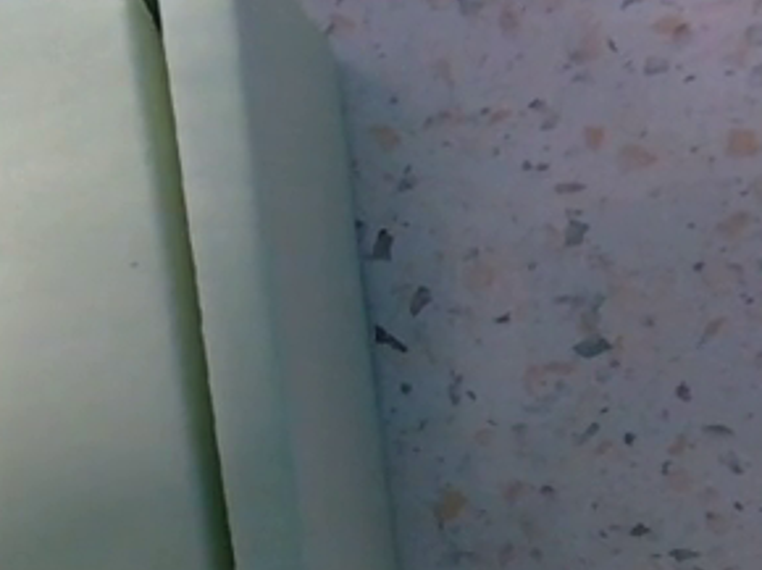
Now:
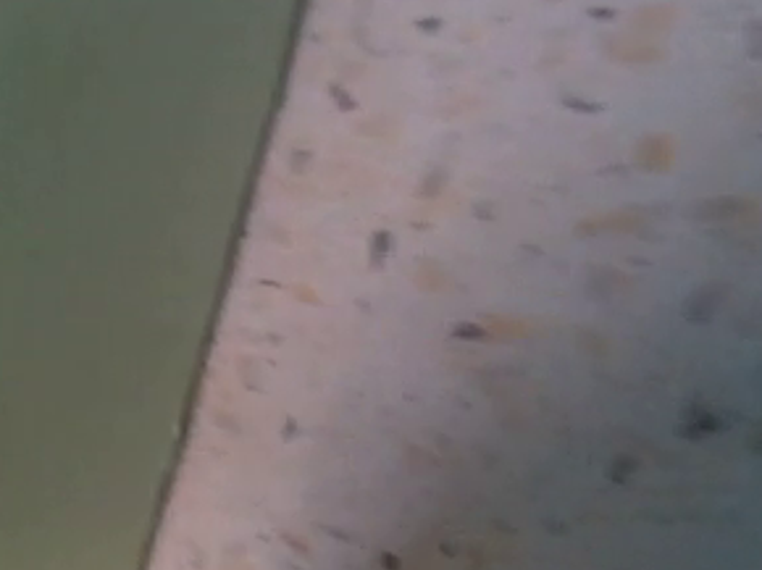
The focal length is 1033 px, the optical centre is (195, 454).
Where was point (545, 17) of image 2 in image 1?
out of view
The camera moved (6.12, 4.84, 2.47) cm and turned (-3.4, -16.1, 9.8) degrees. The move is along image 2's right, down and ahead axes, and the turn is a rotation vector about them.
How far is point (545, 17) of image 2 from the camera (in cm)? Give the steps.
Match in image 1: out of view, so can't triangulate
Depth ≈ 6.5 cm
